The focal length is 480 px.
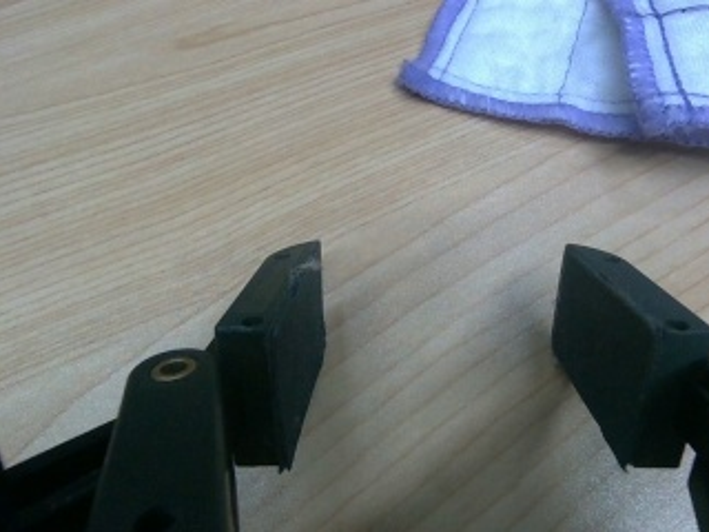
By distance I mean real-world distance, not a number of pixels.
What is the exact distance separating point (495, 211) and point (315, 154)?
5.2 centimetres

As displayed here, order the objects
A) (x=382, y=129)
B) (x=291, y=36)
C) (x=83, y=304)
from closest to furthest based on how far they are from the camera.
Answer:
(x=83, y=304), (x=382, y=129), (x=291, y=36)

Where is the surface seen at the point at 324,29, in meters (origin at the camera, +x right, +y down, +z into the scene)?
(-0.010, -0.079, 0.162)

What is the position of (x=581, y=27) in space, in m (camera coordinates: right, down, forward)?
(0.071, -0.075, 0.144)

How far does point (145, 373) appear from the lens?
6.5 centimetres

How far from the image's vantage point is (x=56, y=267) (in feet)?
0.40

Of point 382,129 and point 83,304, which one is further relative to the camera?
point 382,129

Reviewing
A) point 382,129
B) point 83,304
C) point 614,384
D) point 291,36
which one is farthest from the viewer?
point 291,36

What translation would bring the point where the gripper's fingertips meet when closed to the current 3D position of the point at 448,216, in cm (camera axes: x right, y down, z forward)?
(0.5, -2.0, 1.0)

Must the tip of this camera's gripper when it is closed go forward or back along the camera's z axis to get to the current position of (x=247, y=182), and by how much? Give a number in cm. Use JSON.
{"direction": "forward", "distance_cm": 2.0}

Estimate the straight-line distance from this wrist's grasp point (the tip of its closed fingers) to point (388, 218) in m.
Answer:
0.03

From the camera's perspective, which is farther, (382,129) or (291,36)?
(291,36)

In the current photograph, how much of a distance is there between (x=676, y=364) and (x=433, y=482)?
50 mm

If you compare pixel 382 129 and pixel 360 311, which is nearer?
pixel 360 311

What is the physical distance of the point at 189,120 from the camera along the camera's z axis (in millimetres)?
145

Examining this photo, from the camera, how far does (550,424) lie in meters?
0.10

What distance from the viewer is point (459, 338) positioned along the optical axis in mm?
106

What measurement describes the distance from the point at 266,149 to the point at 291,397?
84mm

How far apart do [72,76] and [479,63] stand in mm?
127

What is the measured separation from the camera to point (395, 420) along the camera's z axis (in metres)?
0.10

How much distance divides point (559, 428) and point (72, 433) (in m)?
0.10

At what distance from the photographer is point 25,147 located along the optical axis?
143mm

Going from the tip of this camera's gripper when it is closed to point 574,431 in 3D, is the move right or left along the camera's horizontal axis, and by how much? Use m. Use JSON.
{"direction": "right", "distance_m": 0.025}

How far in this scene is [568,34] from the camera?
14.4cm

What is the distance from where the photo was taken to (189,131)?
0.14 meters

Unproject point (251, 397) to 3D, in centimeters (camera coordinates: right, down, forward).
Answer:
(-1.4, 1.8, 6.7)

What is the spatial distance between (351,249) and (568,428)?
0.207ft
